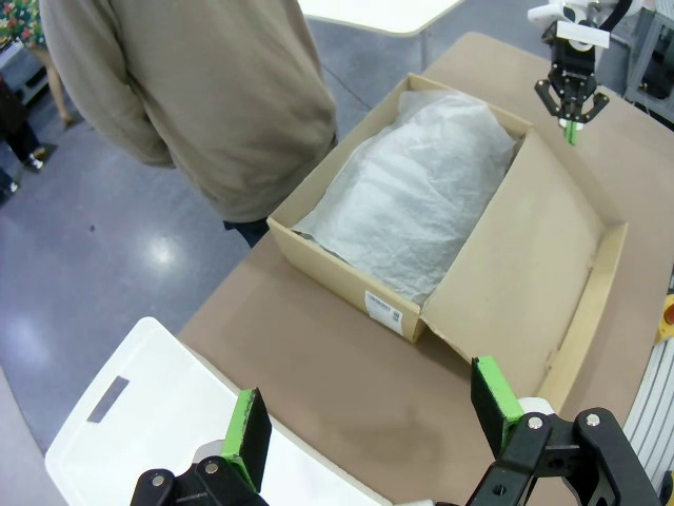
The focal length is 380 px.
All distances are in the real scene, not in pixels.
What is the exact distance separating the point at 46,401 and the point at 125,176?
4.583 ft

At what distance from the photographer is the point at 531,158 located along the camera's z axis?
45.8 centimetres

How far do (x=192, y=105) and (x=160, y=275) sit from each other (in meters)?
1.421

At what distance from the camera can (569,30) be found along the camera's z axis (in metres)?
0.379

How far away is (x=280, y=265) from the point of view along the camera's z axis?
560mm

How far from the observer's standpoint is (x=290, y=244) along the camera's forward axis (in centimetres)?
47.8

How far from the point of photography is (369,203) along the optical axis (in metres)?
0.457

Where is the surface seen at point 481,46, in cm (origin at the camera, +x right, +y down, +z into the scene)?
(33.6, -49.2, 75.2)

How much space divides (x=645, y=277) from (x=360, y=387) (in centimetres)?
48.0

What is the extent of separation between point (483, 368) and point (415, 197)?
0.365 meters

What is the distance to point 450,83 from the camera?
27.45 inches

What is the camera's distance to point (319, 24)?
7.842 ft

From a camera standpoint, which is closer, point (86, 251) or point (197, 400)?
point (197, 400)

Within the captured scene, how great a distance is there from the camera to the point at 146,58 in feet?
1.345

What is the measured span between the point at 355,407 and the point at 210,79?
481 mm

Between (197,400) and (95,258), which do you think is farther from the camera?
(95,258)

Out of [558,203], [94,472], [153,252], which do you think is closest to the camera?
[94,472]

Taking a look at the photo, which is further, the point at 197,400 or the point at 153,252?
the point at 153,252

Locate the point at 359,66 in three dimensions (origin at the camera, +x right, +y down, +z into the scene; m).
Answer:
(0.134, -1.143, 2.086)

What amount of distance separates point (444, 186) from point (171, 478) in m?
0.455

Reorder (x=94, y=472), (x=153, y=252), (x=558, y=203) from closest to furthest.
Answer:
(x=94, y=472) → (x=558, y=203) → (x=153, y=252)

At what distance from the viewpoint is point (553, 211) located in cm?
46.3

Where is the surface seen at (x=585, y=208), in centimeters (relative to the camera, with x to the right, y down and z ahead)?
(38.3, -7.8, 50.2)
